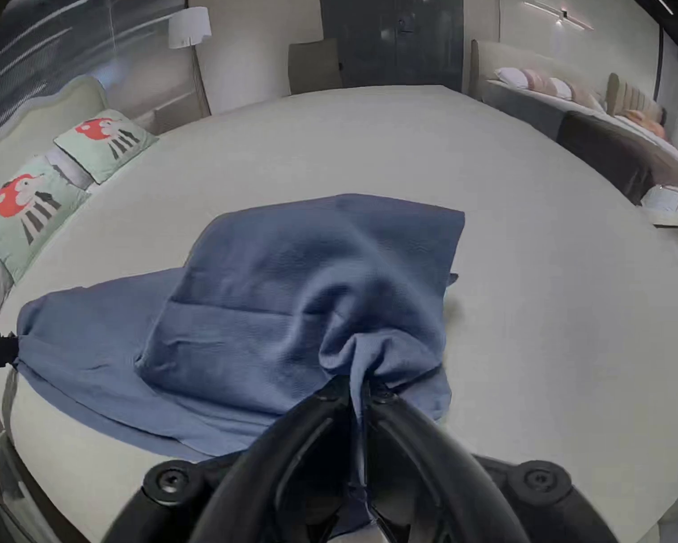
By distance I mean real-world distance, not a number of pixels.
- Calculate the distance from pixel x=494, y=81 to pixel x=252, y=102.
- 248.0 cm.
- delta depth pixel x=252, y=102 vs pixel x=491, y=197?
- 196.7 cm.
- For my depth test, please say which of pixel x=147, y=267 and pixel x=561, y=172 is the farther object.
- Pixel x=561, y=172.
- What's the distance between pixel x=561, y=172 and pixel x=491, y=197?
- 21.4 cm.
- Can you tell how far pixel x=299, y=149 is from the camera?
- 40.5 cm.
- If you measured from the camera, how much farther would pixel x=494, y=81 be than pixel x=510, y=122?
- 121.3 cm.
